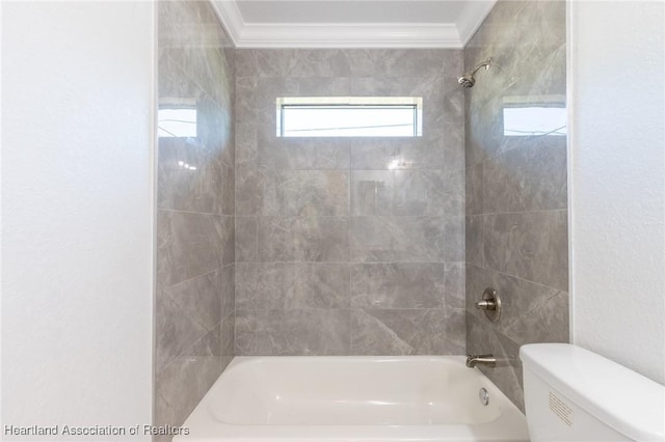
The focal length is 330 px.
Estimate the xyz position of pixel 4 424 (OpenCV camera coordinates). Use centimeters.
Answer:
(-58, 36, 59)

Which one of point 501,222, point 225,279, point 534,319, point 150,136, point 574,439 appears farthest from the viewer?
point 225,279

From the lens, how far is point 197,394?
1.45 meters

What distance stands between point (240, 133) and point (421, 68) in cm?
119

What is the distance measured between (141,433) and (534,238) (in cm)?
151

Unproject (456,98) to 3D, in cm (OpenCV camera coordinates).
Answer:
(77, -77, 208)

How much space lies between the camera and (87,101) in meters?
0.78

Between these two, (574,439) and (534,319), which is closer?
(574,439)

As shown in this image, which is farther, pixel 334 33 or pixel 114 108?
pixel 334 33

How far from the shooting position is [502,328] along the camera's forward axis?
1540 millimetres

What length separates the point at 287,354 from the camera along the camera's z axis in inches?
81.2

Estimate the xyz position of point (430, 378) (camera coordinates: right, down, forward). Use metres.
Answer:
(0.59, 0.94, 1.99)

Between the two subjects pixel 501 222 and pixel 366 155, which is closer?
pixel 501 222

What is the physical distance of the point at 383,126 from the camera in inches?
83.2

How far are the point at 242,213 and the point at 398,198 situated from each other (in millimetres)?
966

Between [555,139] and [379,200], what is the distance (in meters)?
1.03

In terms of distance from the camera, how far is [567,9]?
109cm

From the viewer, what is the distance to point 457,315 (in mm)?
2041

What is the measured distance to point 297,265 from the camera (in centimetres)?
206

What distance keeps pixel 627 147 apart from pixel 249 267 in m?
1.81

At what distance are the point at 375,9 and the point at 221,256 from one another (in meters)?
1.62

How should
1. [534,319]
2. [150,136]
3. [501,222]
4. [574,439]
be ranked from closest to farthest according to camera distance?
[574,439]
[150,136]
[534,319]
[501,222]

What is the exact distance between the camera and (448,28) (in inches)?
79.7
